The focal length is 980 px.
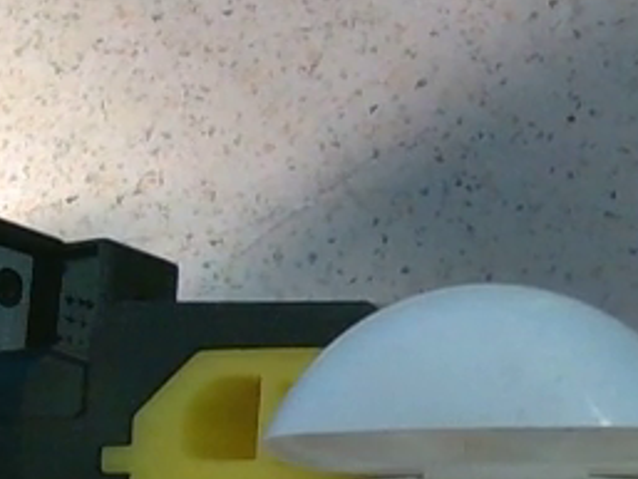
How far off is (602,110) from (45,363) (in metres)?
0.200

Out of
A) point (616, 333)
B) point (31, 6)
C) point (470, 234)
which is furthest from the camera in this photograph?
point (31, 6)

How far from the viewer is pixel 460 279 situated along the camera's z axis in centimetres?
29.7

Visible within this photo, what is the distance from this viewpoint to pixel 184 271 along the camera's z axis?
35.9 centimetres

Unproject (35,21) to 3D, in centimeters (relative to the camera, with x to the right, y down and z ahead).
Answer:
(-12.0, -9.3, 43.3)

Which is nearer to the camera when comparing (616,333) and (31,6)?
(616,333)

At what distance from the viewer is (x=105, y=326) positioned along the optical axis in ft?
0.423

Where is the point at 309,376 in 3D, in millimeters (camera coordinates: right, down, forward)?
(-1, 14, 100)

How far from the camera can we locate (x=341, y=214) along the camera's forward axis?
12.82 inches

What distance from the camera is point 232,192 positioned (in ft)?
1.161

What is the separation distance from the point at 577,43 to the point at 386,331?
21.6 centimetres

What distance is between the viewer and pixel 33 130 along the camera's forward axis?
1.376 ft

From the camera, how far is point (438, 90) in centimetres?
31.4

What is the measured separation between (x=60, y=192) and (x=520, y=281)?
20.3 cm

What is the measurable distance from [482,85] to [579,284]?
0.072 metres

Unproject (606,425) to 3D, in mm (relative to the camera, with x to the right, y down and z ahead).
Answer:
(26, 17, 85)

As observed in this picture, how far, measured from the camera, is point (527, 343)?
0.091m

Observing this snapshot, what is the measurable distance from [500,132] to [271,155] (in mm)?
87

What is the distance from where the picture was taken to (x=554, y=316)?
0.093 m

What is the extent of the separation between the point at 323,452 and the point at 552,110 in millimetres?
211

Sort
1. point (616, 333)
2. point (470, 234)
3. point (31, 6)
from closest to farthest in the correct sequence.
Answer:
point (616, 333) → point (470, 234) → point (31, 6)

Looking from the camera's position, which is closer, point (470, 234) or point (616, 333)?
point (616, 333)
